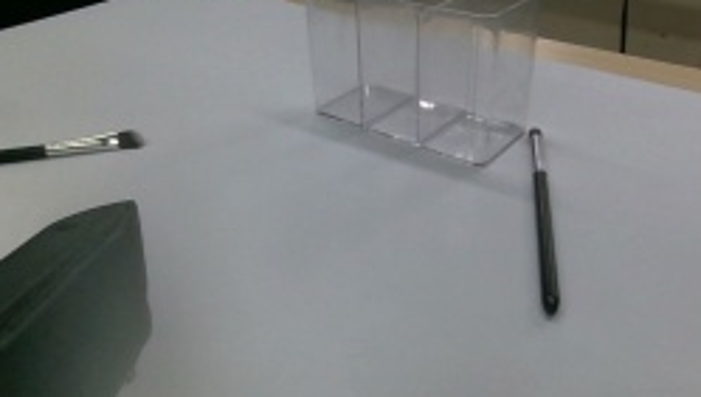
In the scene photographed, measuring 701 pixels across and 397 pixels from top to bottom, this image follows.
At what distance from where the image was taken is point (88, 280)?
0.075 metres

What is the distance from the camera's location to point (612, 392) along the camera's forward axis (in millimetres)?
207

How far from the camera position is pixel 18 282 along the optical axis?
0.068 metres

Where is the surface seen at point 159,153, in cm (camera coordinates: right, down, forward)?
(-11.3, -2.7, 36.7)

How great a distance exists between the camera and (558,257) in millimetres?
268

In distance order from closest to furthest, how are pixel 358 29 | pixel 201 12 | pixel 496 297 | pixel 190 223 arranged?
pixel 496 297, pixel 190 223, pixel 358 29, pixel 201 12

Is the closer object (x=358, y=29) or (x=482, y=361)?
(x=482, y=361)

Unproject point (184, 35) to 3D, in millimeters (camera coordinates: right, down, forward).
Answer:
(-146, -145, 545)

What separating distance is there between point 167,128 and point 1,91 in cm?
15.7

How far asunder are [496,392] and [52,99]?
0.373 m

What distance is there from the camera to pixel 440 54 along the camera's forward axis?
312 millimetres

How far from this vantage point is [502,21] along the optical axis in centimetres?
29.3

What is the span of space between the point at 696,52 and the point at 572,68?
3.835 ft

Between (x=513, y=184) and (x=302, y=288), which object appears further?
(x=513, y=184)

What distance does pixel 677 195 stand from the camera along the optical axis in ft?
0.991

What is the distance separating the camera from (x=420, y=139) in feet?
1.144

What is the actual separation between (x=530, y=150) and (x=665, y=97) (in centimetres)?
12.6

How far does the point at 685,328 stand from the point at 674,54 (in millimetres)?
1406

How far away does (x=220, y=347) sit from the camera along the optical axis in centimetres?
23.7

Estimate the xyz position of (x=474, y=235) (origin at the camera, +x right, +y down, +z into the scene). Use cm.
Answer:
(5.8, 1.7, 28.4)

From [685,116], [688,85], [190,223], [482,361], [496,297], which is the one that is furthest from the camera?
[688,85]

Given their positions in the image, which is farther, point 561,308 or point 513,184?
point 513,184

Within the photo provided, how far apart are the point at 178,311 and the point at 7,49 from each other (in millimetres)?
400
